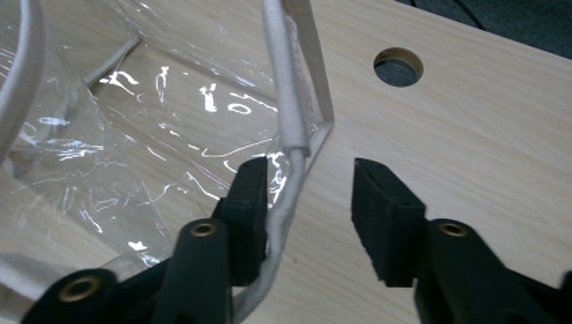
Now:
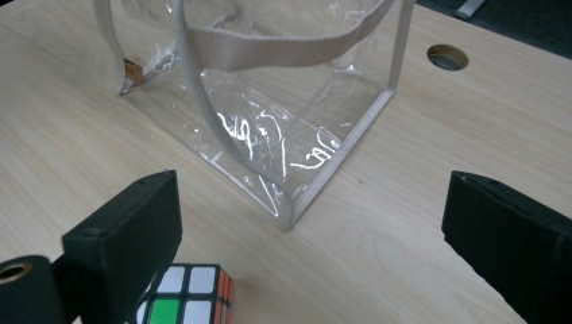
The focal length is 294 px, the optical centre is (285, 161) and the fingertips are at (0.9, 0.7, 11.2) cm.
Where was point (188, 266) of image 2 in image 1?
out of view
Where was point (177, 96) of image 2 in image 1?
[78, 173]
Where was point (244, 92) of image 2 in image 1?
[151, 145]
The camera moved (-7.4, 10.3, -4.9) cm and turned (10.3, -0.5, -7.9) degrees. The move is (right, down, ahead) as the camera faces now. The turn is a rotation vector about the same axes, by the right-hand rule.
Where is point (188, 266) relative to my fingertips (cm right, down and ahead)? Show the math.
Match in image 1: out of view, so can't triangulate
Estimated depth ≈ 17.7 cm
Right of the camera = (x - centre x) · depth / focal length = (188 - 285) · 17.7 / 294 = -5.8 cm
Down from the camera = (y - centre y) · depth / focal length = (266 - 161) · 17.7 / 294 = 6.3 cm
From the fingertips = (right, down, depth) - fingertips = (-5.8, 6.3, 17.7) - (0.9, 0.7, 11.2) = (-6.7, 5.6, 6.5) cm
Between the fingers? no
